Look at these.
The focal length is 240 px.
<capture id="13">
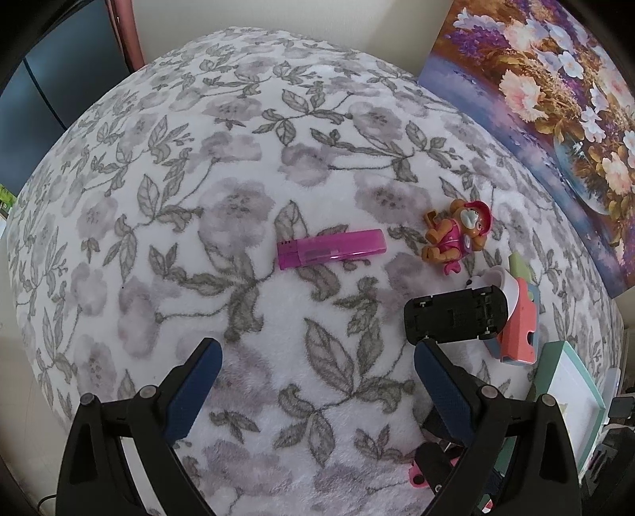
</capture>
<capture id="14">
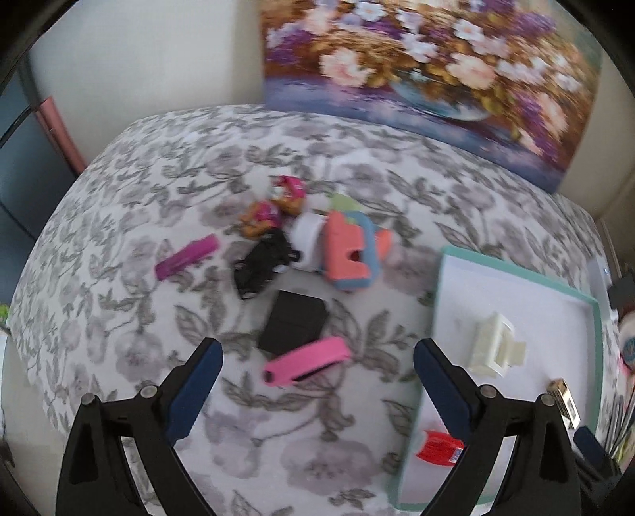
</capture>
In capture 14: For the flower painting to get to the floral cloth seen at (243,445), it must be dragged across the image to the left.
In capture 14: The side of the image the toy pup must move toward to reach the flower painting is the right.
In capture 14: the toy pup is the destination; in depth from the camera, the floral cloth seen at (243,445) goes farther
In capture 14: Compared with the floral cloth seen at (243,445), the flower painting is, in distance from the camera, farther.
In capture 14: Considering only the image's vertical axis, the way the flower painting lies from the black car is up.
